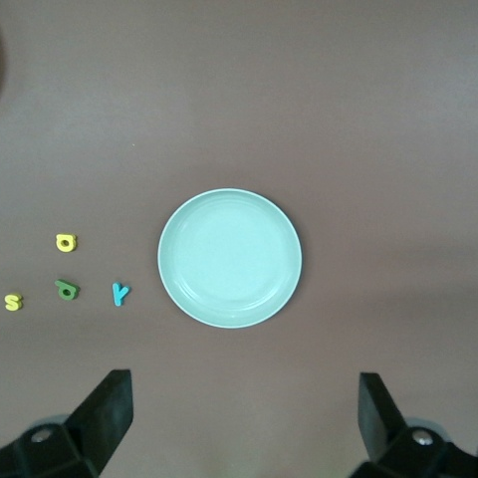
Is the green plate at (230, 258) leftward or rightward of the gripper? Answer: left
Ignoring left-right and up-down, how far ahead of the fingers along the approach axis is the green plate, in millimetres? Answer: 393 millimeters
